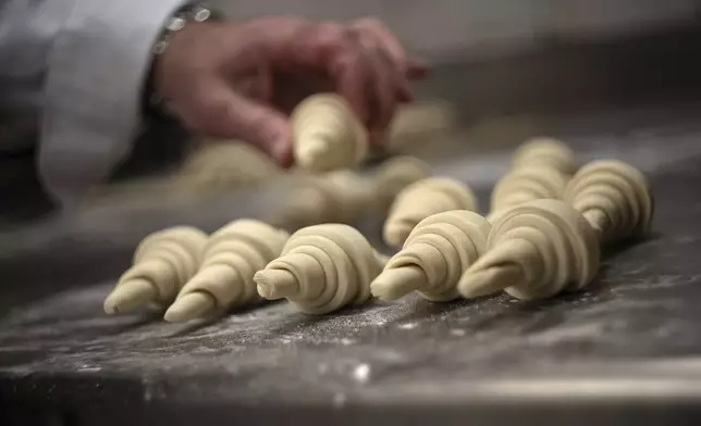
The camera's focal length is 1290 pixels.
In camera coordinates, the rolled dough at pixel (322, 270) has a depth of 67.9cm.
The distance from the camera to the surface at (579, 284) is 64.5cm.
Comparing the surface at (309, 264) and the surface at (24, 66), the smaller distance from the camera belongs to the surface at (309, 264).
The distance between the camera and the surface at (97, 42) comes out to 91.7cm.
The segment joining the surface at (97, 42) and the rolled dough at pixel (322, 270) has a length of 32.7cm.
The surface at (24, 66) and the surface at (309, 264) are 33.7cm apart.
